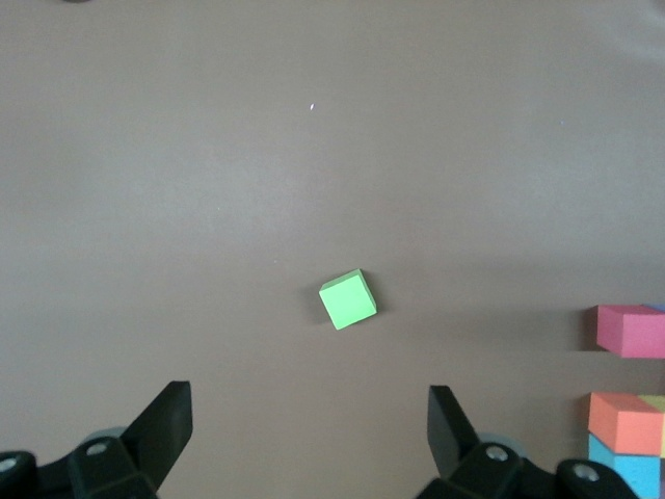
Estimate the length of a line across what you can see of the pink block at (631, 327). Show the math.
Actual span ≈ 7.0 cm
Edges: (631, 306), (631, 357)
Span in pixels = 357 − 306 = 51 px
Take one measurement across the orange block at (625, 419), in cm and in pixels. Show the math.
Actual span ≈ 8.3 cm
Edges: (623, 454), (628, 394)
Span in pixels = √((628 − 623)² + (454 − 394)²) = 60 px
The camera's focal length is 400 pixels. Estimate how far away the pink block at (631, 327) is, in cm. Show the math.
Distance = focal length × actual span / span in pixels = 400 × 7.0 / 51 = 54.9 cm
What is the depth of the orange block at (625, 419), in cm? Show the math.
Distance = focal length × actual span / span in pixels = 400 × 8.3 / 60 = 55.3 cm
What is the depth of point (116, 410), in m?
0.65
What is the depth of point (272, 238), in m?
0.61
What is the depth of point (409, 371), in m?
0.61
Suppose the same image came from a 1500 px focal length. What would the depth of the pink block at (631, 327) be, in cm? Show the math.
Distance = focal length × actual span / span in pixels = 1500 × 7.0 / 51 = 205.9 cm
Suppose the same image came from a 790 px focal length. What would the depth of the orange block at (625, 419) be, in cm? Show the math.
Distance = focal length × actual span / span in pixels = 790 × 8.3 / 60 = 109.3 cm
